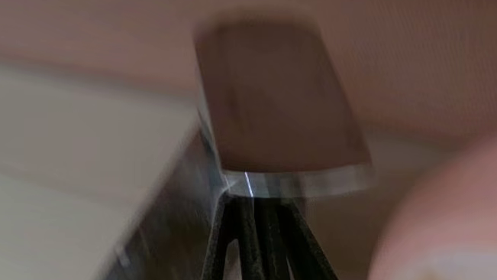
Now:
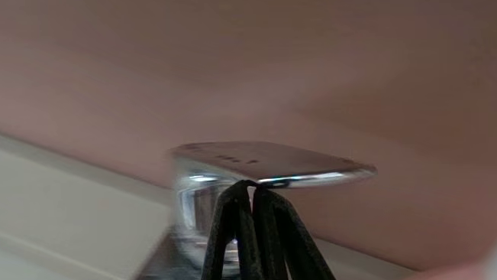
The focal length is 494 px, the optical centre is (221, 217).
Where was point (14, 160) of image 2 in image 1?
[38, 88]
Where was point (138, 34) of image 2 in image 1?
out of view
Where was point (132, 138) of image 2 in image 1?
[152, 45]
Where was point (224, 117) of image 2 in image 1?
[246, 2]
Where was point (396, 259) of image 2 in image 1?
[454, 142]
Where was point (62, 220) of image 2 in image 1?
[95, 146]
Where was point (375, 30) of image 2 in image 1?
out of view
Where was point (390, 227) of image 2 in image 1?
[445, 105]
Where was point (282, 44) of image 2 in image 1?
out of view
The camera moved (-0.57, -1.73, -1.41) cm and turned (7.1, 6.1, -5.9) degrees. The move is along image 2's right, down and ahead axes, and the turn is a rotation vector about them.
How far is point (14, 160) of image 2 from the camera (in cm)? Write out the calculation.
In image 1: (38, 88)
Lens distortion: small
With the camera's turn undone = (38, 88) rotated by (-7.1, -6.1, 5.9) degrees = (-7, 126)
Shift in y = 126 - 160 = -34 px
Pixels from centre = 126 - 217 = -91 px
Depth = (focal length × move down - pixels from centre × move ahead) / shift = (494 × (-1.73) - (-91) × (-1.41)) / (-34) = (-854.62 - 128.31) / (-34) = -982.93 / (-34) = 28.9 cm
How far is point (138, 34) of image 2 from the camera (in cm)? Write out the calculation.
In image 1: out of view, so can't triangulate
Depth ≈ 22.7 cm
